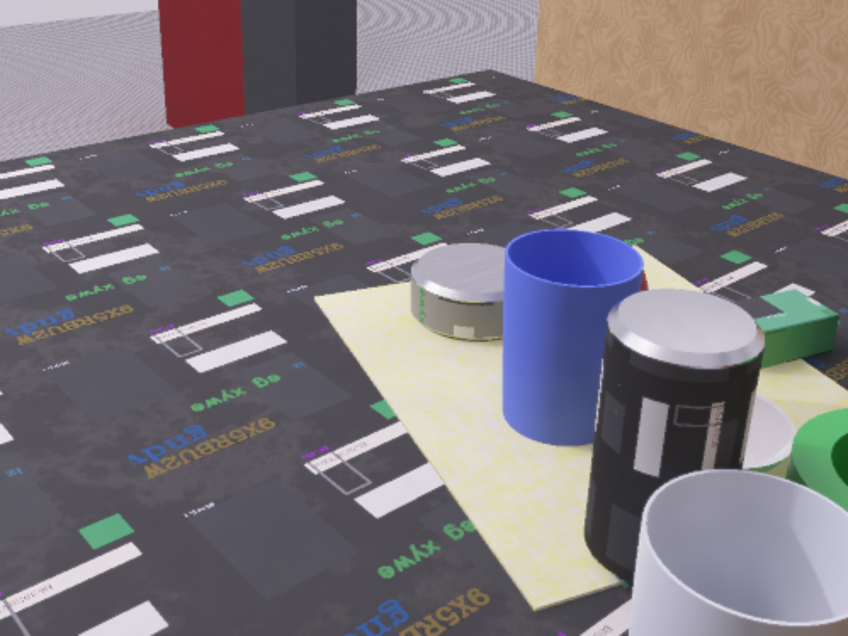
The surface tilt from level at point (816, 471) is 0°.
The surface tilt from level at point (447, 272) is 0°.
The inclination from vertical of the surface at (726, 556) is 2°.
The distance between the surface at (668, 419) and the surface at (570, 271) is 18.0 cm.
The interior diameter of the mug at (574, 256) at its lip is 7.1 cm.
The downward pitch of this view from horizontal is 28°.
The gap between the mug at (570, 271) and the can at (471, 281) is 2.1 cm.
